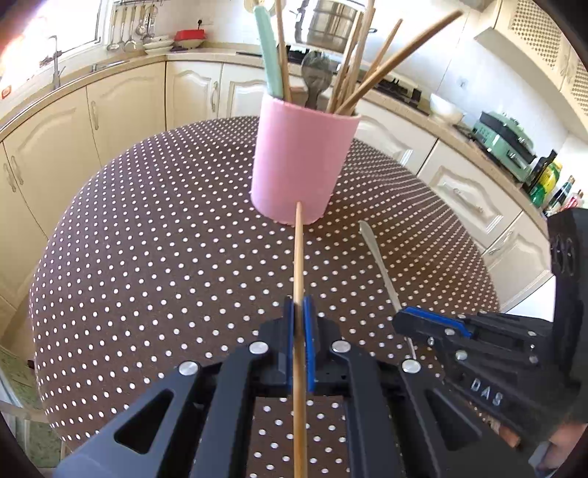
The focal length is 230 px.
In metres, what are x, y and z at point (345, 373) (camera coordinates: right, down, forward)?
(0.017, 0.043, 0.067)

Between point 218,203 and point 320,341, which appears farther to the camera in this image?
point 218,203

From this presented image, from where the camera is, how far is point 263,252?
0.184m

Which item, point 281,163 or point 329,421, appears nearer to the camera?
point 329,421

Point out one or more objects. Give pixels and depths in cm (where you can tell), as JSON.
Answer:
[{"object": "wooden chopstick", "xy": [298, 258], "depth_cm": 14.3}, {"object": "green appliance", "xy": [505, 143]}, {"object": "spoon", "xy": [380, 264], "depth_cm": 20.5}, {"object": "dotted table", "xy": [147, 238], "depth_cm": 16.3}, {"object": "pink cup", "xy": [303, 161], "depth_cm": 15.7}]

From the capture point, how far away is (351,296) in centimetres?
17.6

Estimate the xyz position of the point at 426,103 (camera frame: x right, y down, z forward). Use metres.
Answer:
(0.546, -0.599, 0.690)

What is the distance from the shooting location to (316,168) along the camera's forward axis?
16.4 centimetres

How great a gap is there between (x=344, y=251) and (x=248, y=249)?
0.087m

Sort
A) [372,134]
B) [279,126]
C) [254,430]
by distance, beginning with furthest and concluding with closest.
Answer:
[372,134] > [279,126] > [254,430]

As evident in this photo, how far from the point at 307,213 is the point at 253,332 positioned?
0.372 ft

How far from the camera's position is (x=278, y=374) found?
68 millimetres

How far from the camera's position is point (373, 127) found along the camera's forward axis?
0.596 meters

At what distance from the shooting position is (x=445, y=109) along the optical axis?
558 millimetres

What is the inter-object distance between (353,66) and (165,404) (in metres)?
0.251

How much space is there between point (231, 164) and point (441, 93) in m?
1.156

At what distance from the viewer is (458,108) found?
0.753 m

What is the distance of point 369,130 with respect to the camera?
0.609 m
